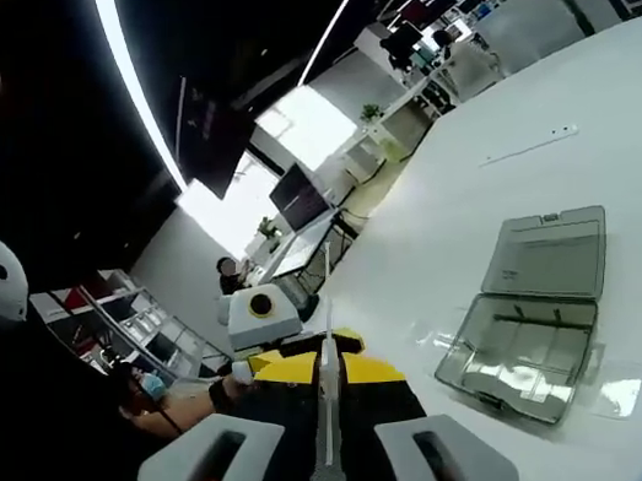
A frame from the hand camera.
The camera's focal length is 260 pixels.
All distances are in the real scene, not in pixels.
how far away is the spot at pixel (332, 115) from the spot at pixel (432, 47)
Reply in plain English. Straight-line distance, the spot at pixel (432, 47) to the spot at pixel (332, 115): 2.539 meters.
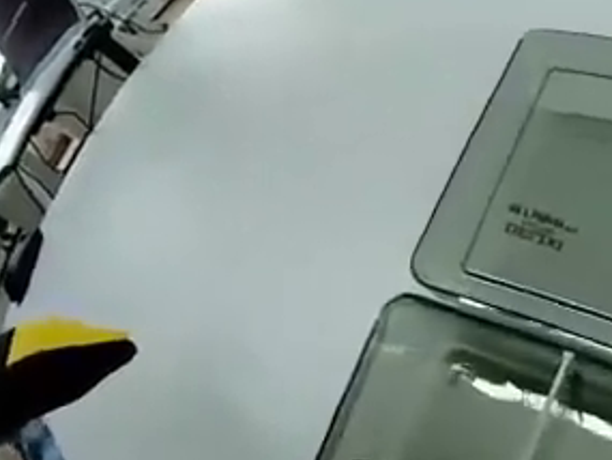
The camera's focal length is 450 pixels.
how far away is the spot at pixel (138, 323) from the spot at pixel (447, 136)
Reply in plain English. Straight-line distance, the spot at pixel (447, 136) to the spot at pixel (138, 323): 0.229 meters.
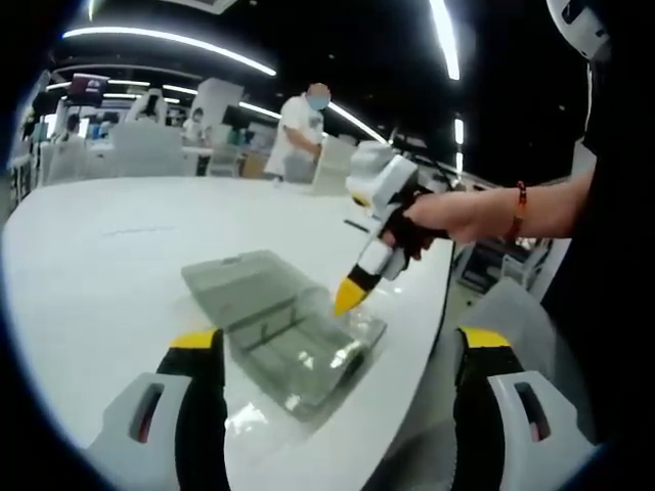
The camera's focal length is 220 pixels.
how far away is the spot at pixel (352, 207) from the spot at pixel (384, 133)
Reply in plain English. Straight-line distance, the spot at pixel (384, 133) to the spot at pixel (352, 207): 4.322 meters.
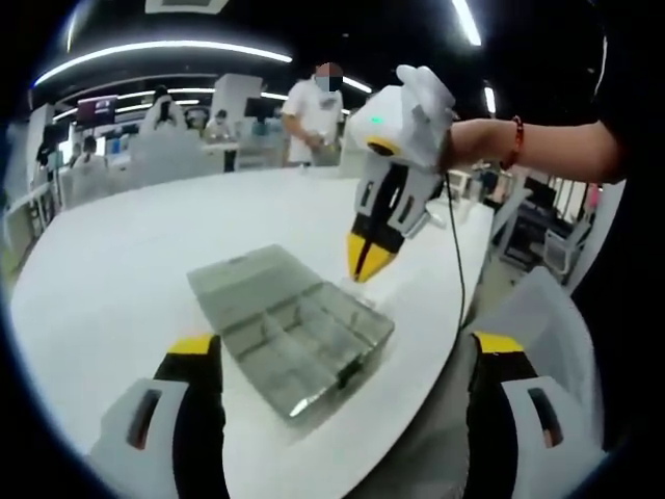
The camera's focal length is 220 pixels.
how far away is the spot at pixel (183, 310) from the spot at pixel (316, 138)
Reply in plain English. Straight-line distance, the spot at pixel (316, 138) to the spot at pixel (183, 310): 1.387 meters.
